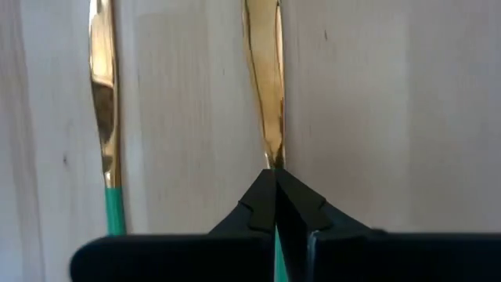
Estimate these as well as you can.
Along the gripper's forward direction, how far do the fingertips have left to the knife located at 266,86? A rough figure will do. 0.03 metres
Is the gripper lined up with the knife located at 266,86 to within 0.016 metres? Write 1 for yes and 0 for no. 0
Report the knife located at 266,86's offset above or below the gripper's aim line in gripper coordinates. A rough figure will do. up 0.04 metres
